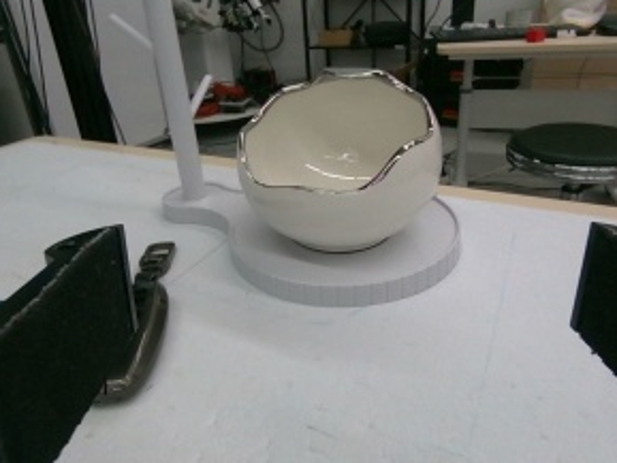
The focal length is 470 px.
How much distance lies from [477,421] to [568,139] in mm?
1079

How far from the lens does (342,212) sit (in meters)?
0.265

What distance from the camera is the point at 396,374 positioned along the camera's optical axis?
228mm

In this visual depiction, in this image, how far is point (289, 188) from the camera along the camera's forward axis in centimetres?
26.5

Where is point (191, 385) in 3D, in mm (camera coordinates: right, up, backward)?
(-58, -76, -230)

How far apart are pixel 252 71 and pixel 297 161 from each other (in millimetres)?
3089

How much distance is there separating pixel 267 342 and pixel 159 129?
8.804 feet

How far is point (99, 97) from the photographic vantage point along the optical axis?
4.293 feet

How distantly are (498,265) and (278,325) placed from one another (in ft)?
0.493

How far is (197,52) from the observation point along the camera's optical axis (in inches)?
115.01

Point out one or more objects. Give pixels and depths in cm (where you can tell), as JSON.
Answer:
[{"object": "carabiner", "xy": [146, 321]}, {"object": "bowl", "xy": [340, 169], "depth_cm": 35.9}]

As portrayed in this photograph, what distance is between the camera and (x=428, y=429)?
199 millimetres

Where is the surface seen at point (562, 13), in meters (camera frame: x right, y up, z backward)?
(0.803, 0.688, -1.454)

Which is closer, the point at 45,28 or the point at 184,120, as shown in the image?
the point at 184,120

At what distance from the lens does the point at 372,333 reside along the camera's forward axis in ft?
0.836

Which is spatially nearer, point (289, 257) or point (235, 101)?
point (289, 257)

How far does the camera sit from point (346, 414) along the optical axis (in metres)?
0.208
